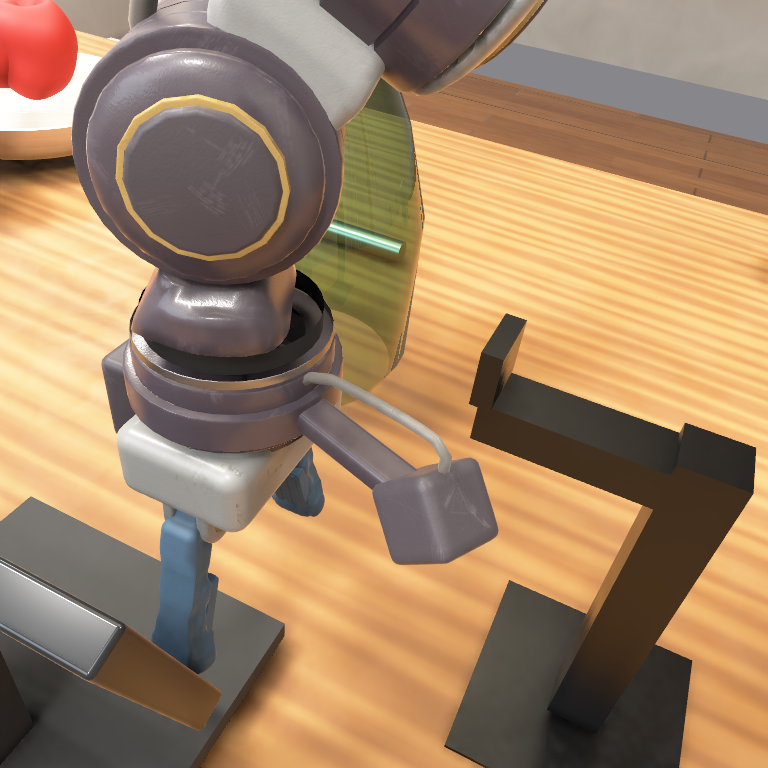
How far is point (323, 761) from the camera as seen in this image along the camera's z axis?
0.309 m

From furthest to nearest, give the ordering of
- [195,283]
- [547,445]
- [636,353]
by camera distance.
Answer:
[636,353] → [547,445] → [195,283]

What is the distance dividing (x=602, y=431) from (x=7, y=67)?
27.57 inches

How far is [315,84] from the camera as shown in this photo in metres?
0.154

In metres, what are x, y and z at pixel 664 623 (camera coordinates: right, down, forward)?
(0.108, 0.092, 0.271)

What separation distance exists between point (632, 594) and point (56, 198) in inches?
24.99

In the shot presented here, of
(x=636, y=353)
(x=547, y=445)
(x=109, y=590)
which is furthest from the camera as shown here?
(x=636, y=353)

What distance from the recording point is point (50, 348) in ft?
1.657

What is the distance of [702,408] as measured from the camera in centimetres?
53.2

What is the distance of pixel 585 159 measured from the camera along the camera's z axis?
3.093 meters

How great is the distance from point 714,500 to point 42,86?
0.729 meters

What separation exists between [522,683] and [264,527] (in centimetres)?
16.2

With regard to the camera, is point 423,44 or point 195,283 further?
point 195,283

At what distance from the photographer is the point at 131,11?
0.163 meters

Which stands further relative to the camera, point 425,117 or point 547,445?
point 425,117

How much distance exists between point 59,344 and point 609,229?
0.555 metres

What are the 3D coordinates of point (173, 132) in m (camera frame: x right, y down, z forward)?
(-0.045, -0.053, 0.149)

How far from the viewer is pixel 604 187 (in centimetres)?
84.5

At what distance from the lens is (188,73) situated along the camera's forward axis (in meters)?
0.146

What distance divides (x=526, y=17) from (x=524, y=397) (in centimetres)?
13.6

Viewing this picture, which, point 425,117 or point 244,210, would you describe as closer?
point 244,210

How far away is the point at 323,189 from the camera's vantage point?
166 millimetres

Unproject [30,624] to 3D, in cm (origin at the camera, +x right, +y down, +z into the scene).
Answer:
(-9.4, 6.4, 18.7)
